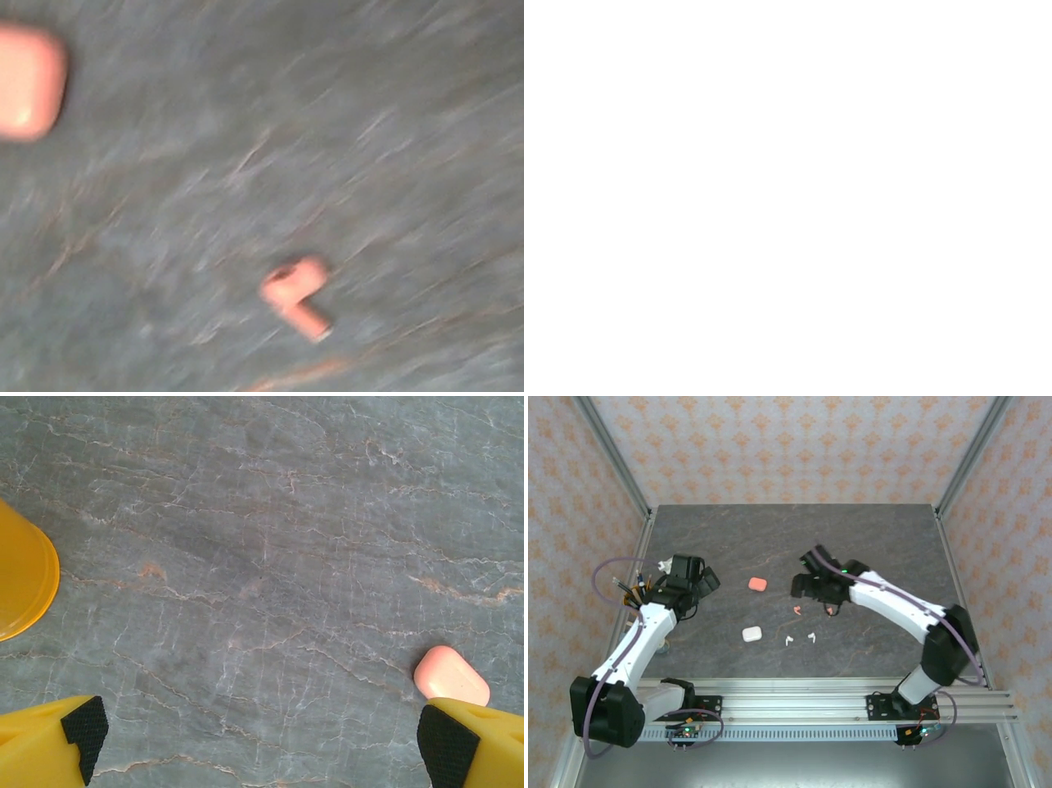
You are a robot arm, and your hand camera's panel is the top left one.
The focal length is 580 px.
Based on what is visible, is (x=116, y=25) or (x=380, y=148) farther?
(x=116, y=25)

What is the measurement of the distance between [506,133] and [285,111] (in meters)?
0.085

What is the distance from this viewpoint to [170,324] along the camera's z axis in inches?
9.86

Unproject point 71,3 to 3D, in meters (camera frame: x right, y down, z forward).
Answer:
(-0.084, -0.085, 0.270)

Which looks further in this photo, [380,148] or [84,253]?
[84,253]

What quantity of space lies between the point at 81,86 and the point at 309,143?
109 millimetres

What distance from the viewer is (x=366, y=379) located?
0.219 m

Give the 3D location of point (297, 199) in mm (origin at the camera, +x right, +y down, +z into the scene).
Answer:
(14, 2, 230)

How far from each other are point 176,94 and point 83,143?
50 mm

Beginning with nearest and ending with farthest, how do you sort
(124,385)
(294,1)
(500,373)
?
(500,373) → (294,1) → (124,385)

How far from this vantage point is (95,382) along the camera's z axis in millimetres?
264

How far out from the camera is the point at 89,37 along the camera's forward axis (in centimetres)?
26.6

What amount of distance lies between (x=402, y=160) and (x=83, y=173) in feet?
0.465

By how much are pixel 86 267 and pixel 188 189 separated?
6.2cm

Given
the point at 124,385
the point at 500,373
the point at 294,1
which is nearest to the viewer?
the point at 500,373

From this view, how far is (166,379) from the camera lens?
0.823ft

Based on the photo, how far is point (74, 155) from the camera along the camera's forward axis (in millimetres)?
269

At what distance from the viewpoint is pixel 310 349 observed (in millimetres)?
227

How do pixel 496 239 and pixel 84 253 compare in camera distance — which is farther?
pixel 84 253

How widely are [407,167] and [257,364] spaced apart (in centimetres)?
10.1

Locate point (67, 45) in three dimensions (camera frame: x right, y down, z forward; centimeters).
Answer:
(-8.6, -6.7, 27.1)

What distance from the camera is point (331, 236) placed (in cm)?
22.5

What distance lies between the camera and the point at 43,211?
275 millimetres
